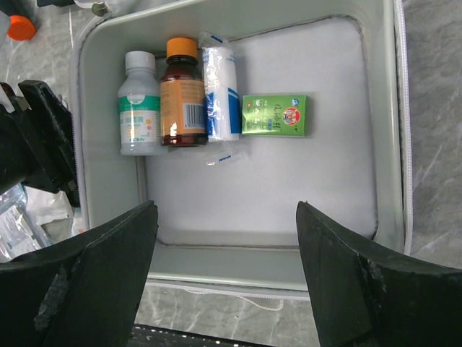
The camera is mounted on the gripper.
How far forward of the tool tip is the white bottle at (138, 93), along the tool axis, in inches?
5.7 in
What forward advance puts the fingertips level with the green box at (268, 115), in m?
0.117 m
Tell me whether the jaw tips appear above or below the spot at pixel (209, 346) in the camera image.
above
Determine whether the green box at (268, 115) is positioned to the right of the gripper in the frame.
yep
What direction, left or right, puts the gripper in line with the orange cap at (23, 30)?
left
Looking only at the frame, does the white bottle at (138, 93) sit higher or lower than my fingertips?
higher
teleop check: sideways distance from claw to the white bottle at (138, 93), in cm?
left by 8.7 cm
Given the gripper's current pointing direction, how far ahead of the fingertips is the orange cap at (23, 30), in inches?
11.3 in
